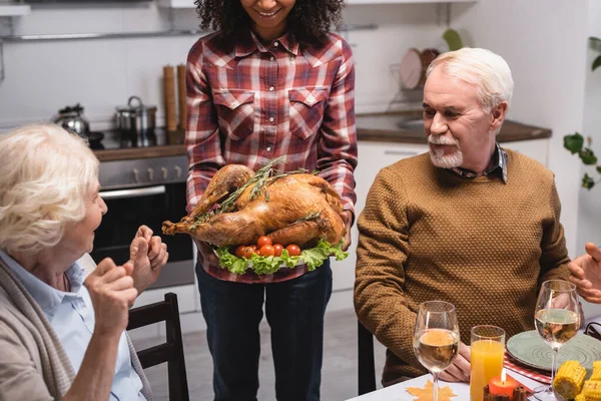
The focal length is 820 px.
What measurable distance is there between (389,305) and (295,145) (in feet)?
1.88

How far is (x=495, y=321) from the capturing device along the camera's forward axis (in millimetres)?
2068

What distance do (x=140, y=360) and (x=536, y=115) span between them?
2.73 metres

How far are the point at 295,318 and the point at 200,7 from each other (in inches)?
36.8

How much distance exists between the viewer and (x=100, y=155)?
3.50 metres

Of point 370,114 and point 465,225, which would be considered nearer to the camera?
point 465,225

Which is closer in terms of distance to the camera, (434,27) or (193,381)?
(193,381)

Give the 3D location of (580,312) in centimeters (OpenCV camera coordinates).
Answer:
(56, 22, 164)

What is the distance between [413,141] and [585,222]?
91 cm

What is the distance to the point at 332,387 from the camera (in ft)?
11.0

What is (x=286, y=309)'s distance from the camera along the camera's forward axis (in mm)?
2270

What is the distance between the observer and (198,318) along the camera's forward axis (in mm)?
3930

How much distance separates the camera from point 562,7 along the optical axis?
3730 millimetres

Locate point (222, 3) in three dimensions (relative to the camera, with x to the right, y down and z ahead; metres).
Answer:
(-0.21, -0.54, 2.27)

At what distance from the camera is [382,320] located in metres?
1.95

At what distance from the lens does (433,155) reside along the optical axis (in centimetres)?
209

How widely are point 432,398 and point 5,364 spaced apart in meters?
0.80

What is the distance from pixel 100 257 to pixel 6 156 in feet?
7.36

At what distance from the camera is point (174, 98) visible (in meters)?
4.07

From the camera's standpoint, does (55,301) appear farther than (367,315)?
No

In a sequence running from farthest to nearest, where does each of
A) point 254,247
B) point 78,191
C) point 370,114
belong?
point 370,114 → point 254,247 → point 78,191

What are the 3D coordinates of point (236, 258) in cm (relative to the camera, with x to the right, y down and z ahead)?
(-14, 13, 184)

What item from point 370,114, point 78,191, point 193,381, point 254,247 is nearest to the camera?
point 78,191
